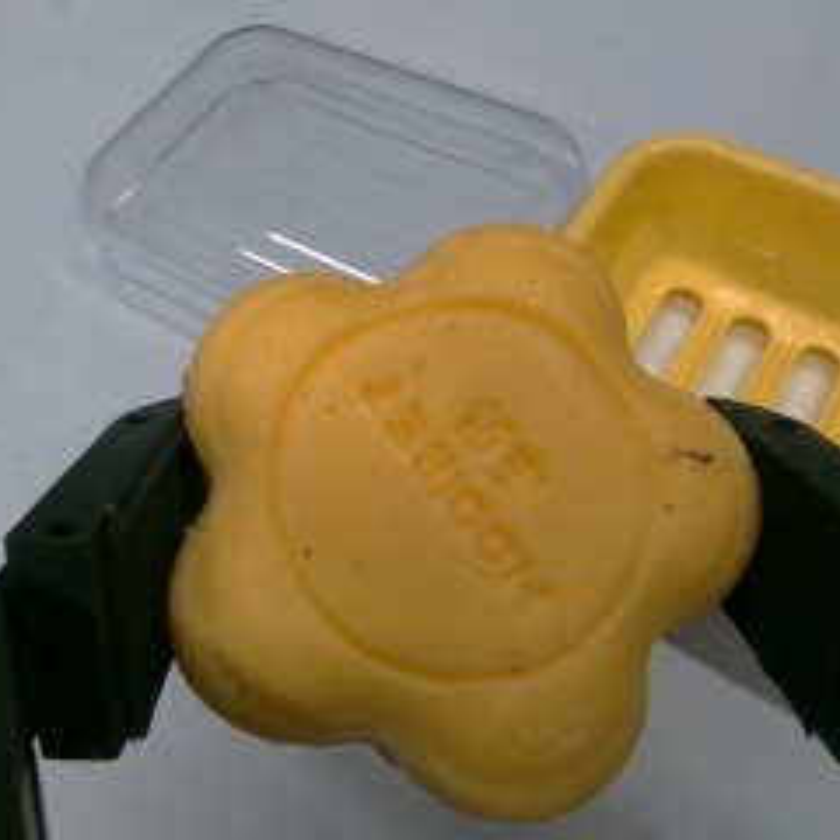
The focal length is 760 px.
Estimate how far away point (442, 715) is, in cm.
6.5
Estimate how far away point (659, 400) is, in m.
0.07
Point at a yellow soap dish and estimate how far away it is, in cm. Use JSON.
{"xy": [824, 306], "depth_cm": 18.6}
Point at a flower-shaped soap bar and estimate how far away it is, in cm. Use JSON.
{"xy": [481, 516], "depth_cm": 6.8}
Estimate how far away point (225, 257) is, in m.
0.22
